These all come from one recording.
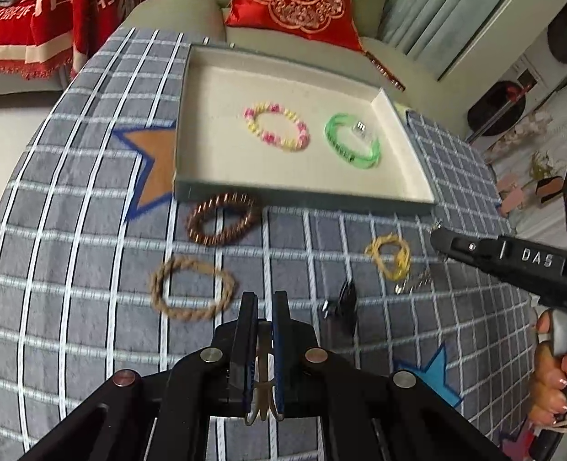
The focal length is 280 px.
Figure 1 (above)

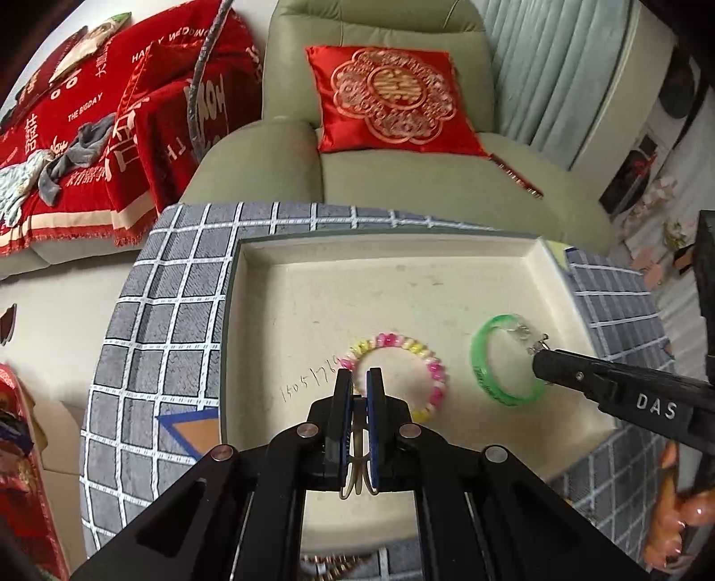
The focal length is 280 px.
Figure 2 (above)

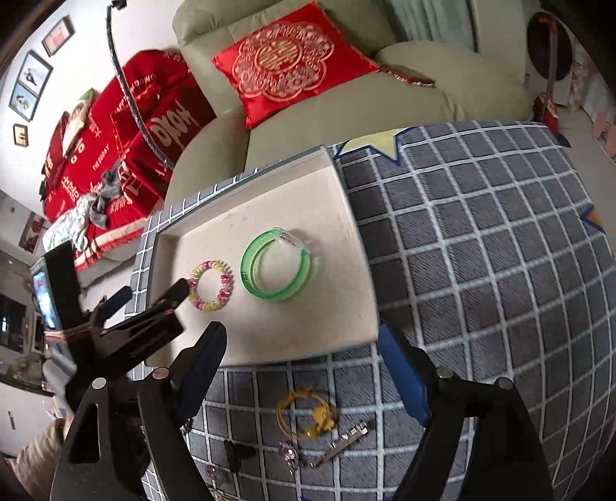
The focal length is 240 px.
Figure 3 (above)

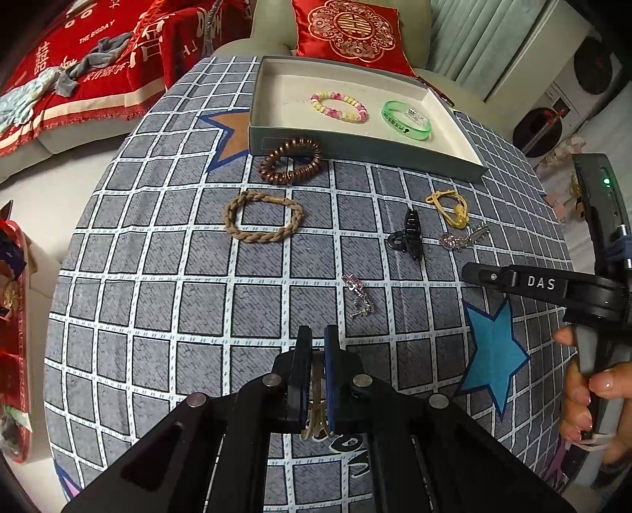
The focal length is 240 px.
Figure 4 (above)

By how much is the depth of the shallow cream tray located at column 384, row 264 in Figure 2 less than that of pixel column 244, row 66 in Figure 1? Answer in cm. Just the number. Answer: 8.6
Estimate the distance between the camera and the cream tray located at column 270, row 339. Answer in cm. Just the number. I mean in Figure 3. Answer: 22.0
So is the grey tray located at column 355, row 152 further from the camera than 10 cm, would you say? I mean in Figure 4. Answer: Yes
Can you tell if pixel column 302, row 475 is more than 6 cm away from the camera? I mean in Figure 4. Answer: Yes
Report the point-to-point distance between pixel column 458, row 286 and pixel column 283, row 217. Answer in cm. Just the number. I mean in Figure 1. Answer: 24.6
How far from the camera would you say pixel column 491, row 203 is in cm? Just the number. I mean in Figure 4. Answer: 26.8
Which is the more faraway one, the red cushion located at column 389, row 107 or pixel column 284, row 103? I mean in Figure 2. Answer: pixel column 284, row 103
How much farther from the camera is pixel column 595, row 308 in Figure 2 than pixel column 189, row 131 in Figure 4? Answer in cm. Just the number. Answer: 3.5
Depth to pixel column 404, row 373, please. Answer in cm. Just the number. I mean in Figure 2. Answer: 18.3
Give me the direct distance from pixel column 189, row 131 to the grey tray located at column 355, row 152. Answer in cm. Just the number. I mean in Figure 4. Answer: 18.3
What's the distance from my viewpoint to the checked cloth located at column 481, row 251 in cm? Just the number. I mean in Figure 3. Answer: 16.7
